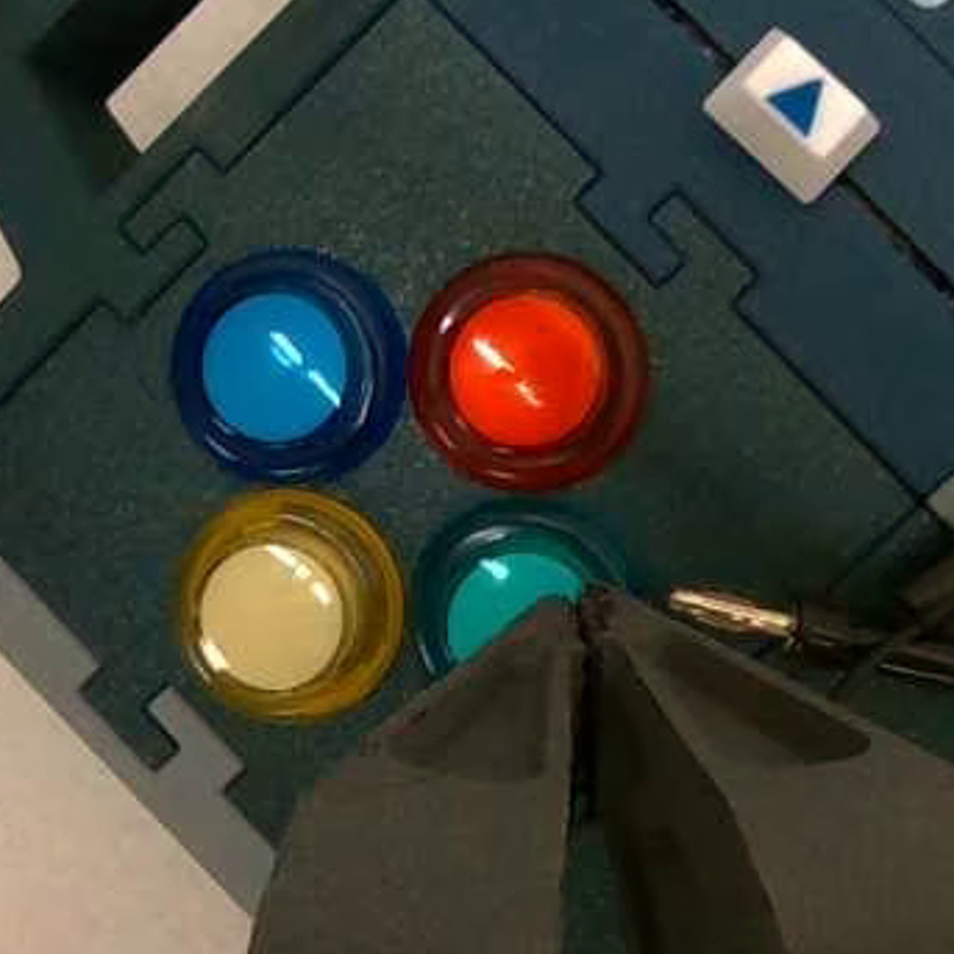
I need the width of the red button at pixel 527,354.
0.021 metres
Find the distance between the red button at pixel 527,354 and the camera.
0.156 metres
